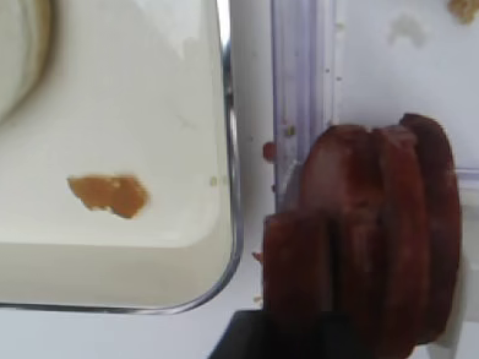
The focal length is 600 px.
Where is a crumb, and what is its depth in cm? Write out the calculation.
Position in the image: (120, 195)
Edges: (77, 197), (148, 197)
Size in pixels = 148 - 77 = 71 px
Actual size ≈ 2.4 cm
Depth = focal length × actual size / size in pixels = 600 × 2.4 / 71 = 20.3 cm
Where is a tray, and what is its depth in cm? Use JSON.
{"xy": [131, 97], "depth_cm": 18.3}
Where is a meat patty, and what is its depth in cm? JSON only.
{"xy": [433, 148], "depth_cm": 13.8}
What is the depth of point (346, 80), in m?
0.18
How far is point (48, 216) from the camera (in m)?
0.20
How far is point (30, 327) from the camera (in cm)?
23.0
